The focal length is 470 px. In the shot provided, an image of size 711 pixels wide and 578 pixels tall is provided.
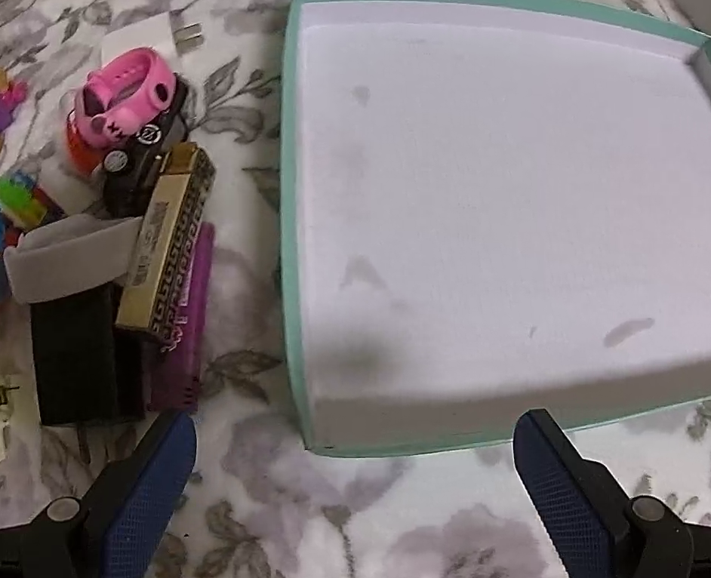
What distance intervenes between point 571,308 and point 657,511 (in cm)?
12.6

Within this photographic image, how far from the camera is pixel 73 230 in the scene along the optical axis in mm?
166

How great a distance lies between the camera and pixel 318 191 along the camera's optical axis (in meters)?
0.198

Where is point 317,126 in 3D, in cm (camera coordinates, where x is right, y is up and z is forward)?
(-1.8, 7.7, 21.0)

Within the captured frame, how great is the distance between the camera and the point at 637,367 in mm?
173

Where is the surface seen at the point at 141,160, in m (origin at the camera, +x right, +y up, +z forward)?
(-0.090, 0.054, 0.175)

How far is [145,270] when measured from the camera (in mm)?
155

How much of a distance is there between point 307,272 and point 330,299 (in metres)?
0.015

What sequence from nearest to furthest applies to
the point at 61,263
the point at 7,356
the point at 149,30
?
the point at 61,263, the point at 7,356, the point at 149,30

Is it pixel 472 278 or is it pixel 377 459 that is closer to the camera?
pixel 377 459

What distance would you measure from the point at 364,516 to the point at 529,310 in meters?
0.104

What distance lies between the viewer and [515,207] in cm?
19.7

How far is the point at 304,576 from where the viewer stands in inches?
5.78

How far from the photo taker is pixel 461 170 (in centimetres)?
20.3

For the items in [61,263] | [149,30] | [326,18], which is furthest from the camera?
[326,18]

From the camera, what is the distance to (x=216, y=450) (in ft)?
0.534

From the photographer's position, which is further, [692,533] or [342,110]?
[342,110]

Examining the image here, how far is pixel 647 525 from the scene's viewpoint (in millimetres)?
62

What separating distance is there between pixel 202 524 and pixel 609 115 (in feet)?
0.923

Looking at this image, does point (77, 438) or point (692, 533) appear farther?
point (77, 438)

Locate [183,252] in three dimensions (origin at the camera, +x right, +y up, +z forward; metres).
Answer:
(-0.066, 0.014, 0.170)

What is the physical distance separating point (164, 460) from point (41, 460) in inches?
4.74

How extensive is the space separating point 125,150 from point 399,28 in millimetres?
165
